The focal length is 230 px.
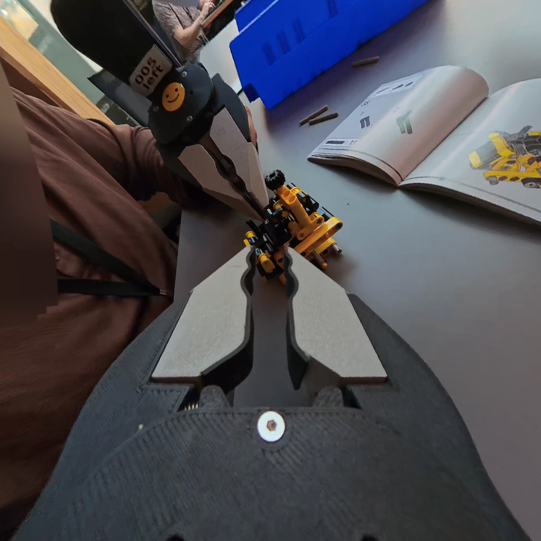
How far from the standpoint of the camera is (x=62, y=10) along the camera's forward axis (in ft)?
0.433

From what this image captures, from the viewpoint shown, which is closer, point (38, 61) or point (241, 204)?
point (241, 204)

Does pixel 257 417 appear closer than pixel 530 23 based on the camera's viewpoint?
Yes

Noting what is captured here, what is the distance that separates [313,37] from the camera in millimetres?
313

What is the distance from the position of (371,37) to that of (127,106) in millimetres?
1699

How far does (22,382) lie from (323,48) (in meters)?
0.504

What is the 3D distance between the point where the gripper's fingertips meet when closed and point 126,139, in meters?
0.370

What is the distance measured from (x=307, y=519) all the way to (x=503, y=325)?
134mm

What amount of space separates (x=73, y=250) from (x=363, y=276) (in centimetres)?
28.2

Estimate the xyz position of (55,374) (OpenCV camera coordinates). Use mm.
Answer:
(-176, 85, 186)

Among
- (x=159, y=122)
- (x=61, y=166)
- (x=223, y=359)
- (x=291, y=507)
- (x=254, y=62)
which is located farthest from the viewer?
(x=254, y=62)

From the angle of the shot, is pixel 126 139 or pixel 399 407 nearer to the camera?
pixel 399 407

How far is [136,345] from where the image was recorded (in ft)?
0.237

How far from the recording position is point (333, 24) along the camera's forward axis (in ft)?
0.998

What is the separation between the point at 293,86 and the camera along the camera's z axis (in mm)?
362

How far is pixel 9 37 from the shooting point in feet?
2.197

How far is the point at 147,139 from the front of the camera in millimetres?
360

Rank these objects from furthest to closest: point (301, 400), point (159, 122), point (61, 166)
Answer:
1. point (61, 166)
2. point (159, 122)
3. point (301, 400)

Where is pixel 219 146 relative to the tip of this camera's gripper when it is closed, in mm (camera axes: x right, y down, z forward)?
(-43, -92, 43)

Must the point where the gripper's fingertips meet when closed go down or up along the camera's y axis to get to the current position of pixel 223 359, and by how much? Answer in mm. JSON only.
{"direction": "down", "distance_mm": 40}

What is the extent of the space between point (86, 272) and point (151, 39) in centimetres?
21.7

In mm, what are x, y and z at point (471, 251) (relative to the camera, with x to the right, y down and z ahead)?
(120, -12, 136)

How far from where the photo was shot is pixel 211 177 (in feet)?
0.651

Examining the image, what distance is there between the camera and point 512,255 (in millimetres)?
125

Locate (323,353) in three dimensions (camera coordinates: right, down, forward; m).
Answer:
(0.016, 0.026, 0.070)

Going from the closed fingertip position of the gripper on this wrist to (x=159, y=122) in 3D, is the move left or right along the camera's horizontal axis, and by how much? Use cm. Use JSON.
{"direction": "left", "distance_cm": 10.3}

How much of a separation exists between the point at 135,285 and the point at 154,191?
0.749 ft
